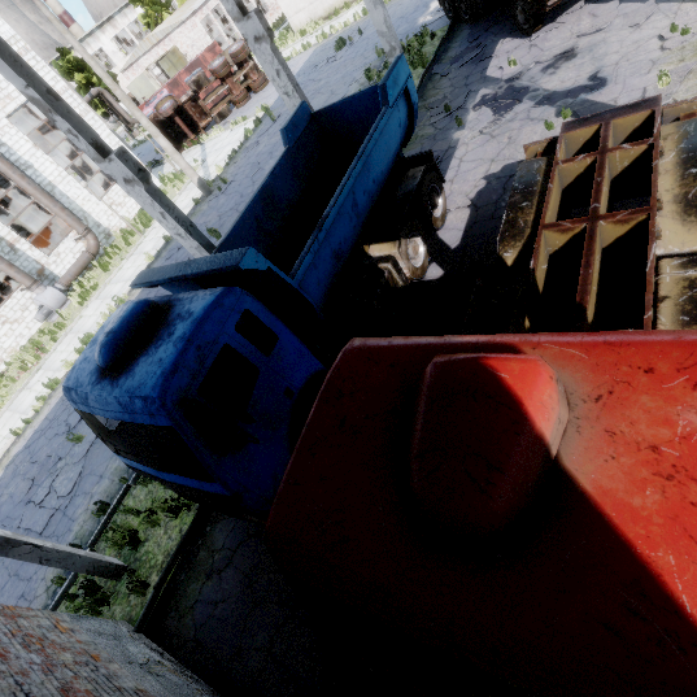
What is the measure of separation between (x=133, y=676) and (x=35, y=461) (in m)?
10.8

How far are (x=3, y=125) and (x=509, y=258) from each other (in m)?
27.3

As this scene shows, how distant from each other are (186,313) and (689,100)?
25.9ft

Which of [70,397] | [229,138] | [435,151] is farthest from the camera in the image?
[229,138]

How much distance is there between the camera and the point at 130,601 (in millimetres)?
8110

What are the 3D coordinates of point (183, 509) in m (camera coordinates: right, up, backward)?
(-3.46, -3.42, -8.87)

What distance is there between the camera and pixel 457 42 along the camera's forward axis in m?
16.4

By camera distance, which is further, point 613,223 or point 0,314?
point 0,314

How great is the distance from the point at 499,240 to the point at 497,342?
14.7 feet

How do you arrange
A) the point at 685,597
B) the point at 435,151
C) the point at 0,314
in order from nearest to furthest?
the point at 685,597
the point at 435,151
the point at 0,314

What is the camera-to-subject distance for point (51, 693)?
450 centimetres

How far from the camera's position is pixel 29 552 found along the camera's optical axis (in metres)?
7.48

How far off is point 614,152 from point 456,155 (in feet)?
20.1

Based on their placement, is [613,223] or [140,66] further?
[140,66]

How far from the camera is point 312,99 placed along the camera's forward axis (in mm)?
22221

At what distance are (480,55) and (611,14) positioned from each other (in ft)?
13.7

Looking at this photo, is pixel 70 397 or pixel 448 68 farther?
pixel 448 68

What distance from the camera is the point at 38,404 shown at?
16.4 m

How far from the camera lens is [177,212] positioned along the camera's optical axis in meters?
9.74

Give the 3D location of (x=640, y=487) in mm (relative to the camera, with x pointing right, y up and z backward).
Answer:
(1282, -609, -1715)

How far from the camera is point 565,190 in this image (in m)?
6.81

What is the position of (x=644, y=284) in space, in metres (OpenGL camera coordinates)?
(4.67, 1.00, -6.31)

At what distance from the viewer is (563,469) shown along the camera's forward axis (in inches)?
75.7
